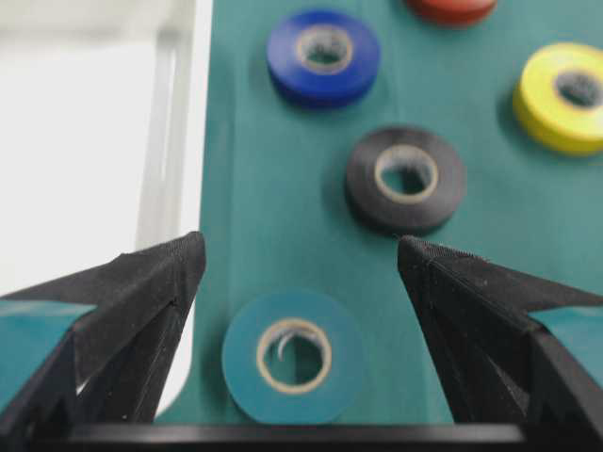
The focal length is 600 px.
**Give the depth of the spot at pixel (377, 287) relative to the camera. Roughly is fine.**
337 mm.

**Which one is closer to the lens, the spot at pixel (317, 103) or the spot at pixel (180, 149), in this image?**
The spot at pixel (180, 149).

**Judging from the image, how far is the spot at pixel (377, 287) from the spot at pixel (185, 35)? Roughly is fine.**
207 mm.

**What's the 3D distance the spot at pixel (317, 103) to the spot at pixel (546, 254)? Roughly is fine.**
167 mm.

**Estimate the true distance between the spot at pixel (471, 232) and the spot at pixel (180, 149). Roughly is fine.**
176 mm.

